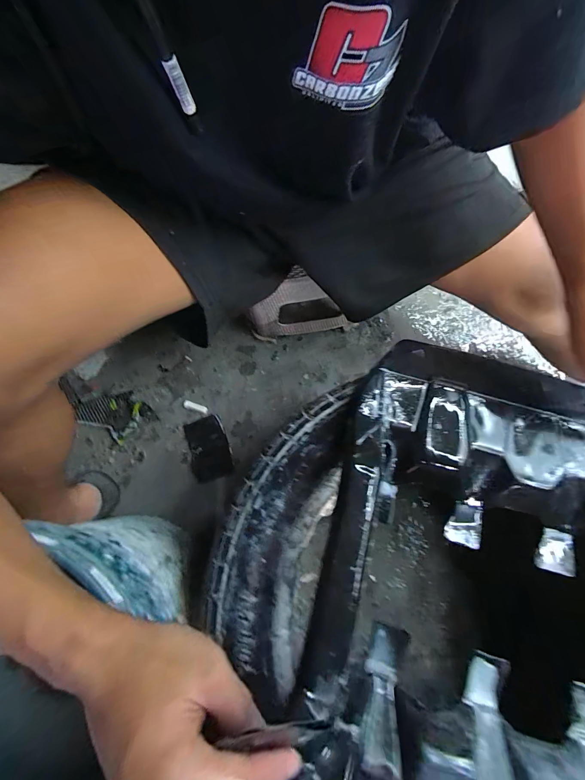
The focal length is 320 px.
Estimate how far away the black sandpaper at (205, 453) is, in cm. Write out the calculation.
Edges: (200, 418), (216, 479)
True size ~ 11.9 cm
Size in pixels = sqrt((216 - 200)**2 + (479 - 418)**2) = 63 px
Distance from the camera = focal length * true size / size in pixels = 320 * 11.9 / 63 = 60.4 cm
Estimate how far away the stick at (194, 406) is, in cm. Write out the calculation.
Edges: (182, 403), (208, 413)
True size ~ 5.3 cm
Size in pixels = sqrt((208 - 182)**2 + (413 - 403)**2) = 28 px
Distance from the camera = focal length * true size / size in pixels = 320 * 5.3 / 28 = 60.6 cm
